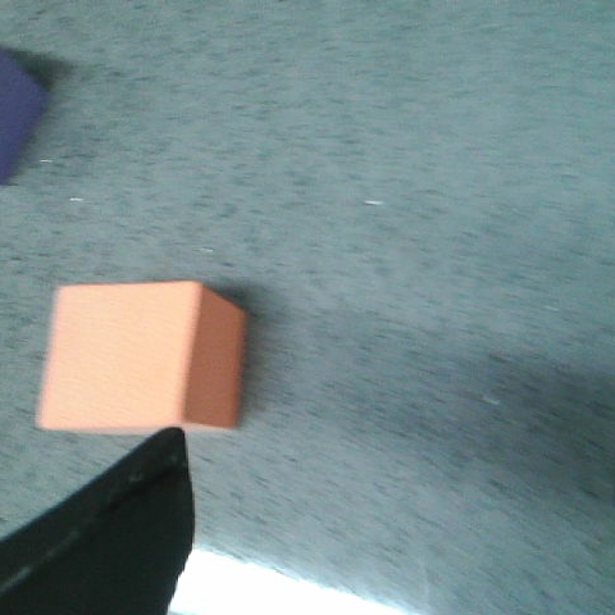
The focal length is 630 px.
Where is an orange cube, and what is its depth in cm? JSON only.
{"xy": [142, 355], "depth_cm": 25.5}
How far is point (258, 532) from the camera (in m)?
0.293
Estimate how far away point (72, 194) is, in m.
0.345
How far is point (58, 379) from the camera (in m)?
0.255
